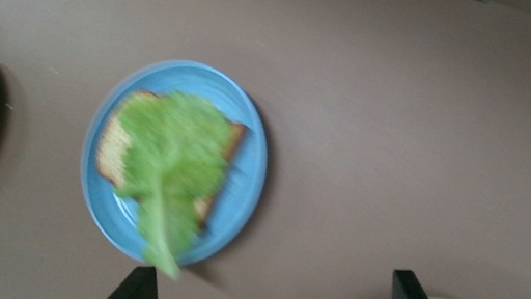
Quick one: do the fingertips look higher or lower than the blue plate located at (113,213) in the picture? lower
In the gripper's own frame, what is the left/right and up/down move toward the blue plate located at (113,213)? 17.5 centimeters left and 4.7 centimeters down
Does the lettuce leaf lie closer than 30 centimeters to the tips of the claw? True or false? true
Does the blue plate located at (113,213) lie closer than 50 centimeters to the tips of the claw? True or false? true
